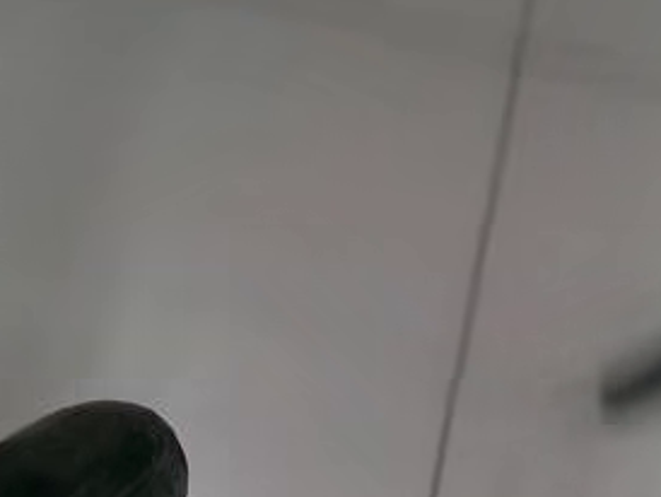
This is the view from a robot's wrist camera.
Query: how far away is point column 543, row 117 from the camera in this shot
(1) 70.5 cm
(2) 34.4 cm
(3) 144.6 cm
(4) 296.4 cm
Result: (1) 70.5 cm
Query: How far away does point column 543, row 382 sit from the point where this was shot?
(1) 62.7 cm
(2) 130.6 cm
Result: (1) 62.7 cm
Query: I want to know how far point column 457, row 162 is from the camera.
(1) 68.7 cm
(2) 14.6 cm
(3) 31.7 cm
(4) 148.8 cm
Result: (1) 68.7 cm
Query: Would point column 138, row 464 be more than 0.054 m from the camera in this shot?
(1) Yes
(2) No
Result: (1) Yes
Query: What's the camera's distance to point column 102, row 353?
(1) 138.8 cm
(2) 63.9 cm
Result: (2) 63.9 cm
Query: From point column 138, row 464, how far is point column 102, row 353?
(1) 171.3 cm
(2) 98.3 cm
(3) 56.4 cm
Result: (3) 56.4 cm
